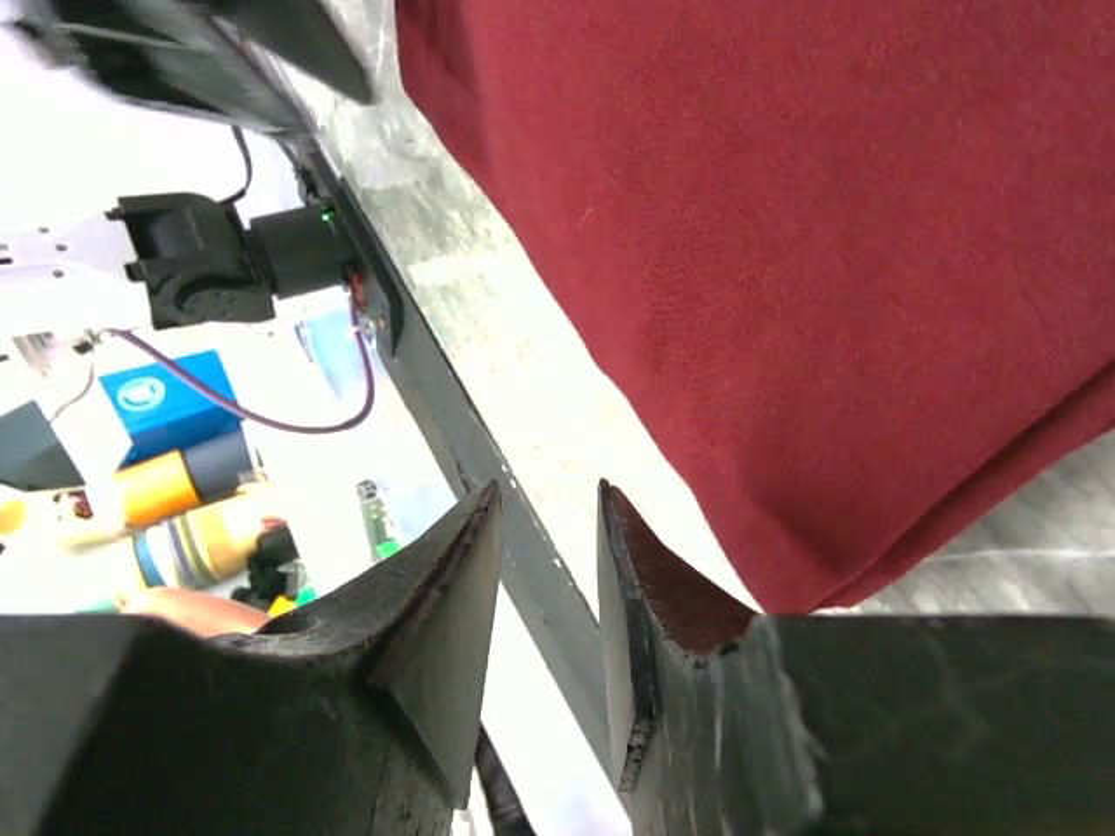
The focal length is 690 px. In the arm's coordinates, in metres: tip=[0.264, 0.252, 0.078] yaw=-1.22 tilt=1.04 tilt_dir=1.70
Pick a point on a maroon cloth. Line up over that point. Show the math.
Maroon cloth: at (819, 326)
Spot straight below the gripper: (768, 404)
Error right in the image ~ 0.008 m
Error up in the image ~ 0.028 m
Image right, in the arm's axes = (cos(yaw), sin(yaw)) = (cos(-1.22), sin(-1.22)) = (0.344, -0.939)
Image up, in the arm's axes = (-sin(yaw), cos(yaw)) = (0.939, 0.344)
Move = error right * image right + error up * image up = 0.008 * (0.344, -0.939) + 0.028 * (0.939, 0.344) = (0.029, 0.002) m
Target = tip + move = (0.264, 0.252) + (0.029, 0.002) = (0.293, 0.254) m
Distance to move = sqrt(0.029**2 + 0.002**2) = 0.029 m
Lined up before moving (within 0.02 m)? 0.029 >= 0.02, so no
